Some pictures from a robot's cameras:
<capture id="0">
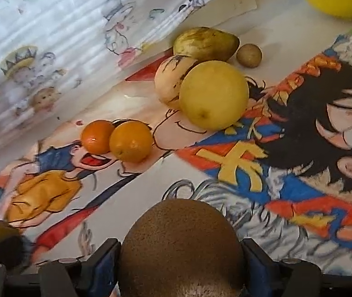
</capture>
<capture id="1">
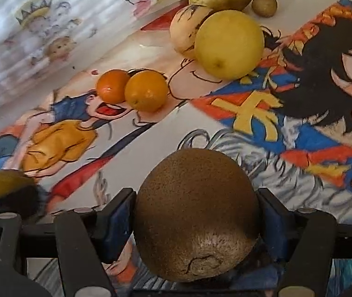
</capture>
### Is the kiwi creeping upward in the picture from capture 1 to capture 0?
No

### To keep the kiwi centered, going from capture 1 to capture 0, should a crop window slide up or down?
Down

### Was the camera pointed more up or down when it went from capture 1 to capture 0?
Up

